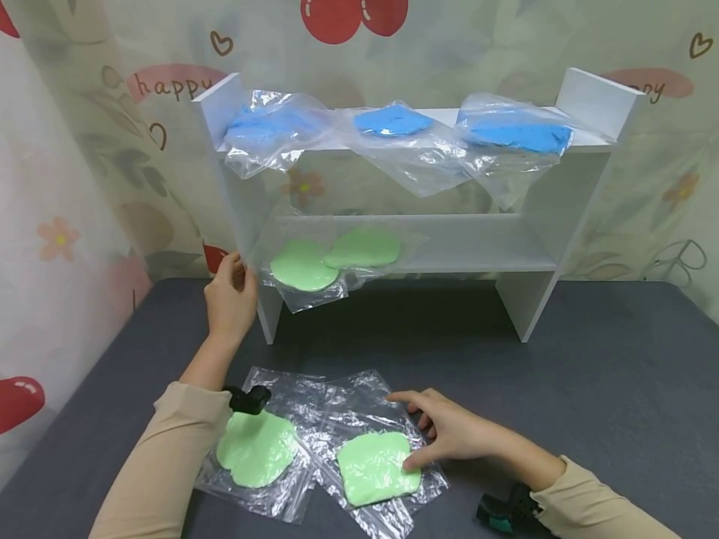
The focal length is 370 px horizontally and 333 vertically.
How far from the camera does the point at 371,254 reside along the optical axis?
488 mm

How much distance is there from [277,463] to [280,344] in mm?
203

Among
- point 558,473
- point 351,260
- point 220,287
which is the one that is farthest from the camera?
point 351,260

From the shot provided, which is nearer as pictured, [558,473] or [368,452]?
[558,473]

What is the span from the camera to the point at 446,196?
0.640m

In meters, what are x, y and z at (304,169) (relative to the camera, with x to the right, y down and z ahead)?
(-0.089, -0.181, 0.606)

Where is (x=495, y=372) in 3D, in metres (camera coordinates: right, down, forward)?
(0.202, 0.170, 0.554)

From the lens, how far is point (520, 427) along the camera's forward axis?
0.482 meters

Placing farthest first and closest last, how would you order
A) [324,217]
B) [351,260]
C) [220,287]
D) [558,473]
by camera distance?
[324,217] > [351,260] > [220,287] > [558,473]

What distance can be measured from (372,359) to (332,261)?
0.204m

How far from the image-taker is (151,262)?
30.00 inches

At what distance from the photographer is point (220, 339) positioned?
1.360 ft

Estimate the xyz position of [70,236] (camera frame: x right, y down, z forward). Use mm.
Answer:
(-400, -51, 514)

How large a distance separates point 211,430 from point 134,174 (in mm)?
535

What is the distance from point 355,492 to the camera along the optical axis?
415 mm

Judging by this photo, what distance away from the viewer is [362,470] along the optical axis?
1.423 feet

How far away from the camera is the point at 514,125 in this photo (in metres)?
0.359

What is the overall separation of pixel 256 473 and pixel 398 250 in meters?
0.346

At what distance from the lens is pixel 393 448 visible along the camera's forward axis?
0.453 meters

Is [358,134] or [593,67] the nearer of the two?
[358,134]

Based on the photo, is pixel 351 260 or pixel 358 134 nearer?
pixel 358 134

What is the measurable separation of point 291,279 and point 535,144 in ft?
1.010

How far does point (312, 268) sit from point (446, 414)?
0.245 m
